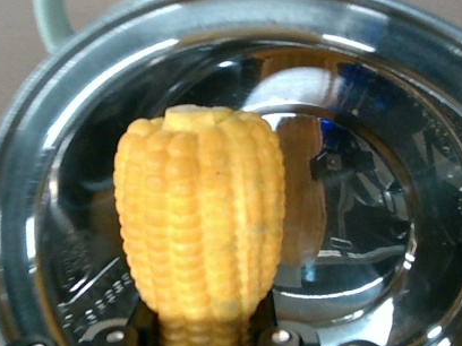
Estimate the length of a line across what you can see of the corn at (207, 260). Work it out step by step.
Physical span ≈ 4.3 cm
Edge pixels: (127, 260), (280, 260)
Span in pixels = 280 - 127 = 153 px
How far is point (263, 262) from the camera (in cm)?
12.0
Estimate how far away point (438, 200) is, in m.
0.227
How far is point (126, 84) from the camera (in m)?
0.171
